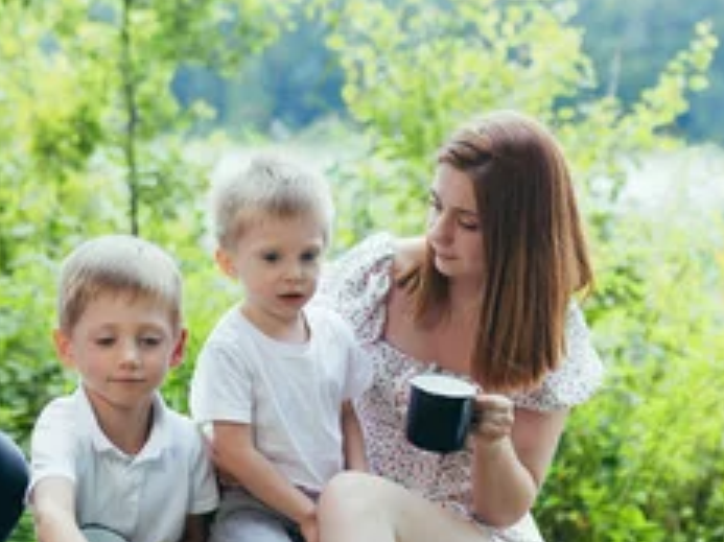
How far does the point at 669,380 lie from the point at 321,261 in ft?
9.13

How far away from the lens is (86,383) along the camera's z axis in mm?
3150

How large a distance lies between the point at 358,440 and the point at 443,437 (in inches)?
19.1

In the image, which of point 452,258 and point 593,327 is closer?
point 452,258

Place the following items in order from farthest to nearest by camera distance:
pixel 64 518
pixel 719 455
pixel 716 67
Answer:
pixel 716 67 → pixel 719 455 → pixel 64 518

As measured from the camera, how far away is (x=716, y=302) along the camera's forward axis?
611 cm

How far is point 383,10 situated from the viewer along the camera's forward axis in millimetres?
5719

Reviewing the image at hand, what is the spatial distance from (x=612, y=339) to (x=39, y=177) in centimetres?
222

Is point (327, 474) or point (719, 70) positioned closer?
point (327, 474)

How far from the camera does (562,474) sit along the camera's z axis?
5371 millimetres

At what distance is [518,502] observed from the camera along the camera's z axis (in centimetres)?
313

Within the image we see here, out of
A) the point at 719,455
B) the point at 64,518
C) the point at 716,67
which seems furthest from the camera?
the point at 716,67

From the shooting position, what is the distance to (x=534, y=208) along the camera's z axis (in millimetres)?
3128

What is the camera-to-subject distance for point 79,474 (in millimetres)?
3084

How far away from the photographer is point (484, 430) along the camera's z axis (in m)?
2.98

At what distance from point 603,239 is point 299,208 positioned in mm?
2876

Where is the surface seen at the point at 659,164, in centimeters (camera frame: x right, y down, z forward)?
(108, -39, 613)

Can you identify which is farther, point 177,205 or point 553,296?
point 177,205

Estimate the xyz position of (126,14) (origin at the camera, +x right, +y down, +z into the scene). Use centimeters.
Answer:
(-82, -89, 579)

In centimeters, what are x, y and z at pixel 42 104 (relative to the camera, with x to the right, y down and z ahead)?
(-120, -62, 622)

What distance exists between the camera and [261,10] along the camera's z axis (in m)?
5.82

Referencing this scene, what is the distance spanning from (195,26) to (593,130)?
4.66 ft

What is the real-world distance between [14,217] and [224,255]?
3.18 meters
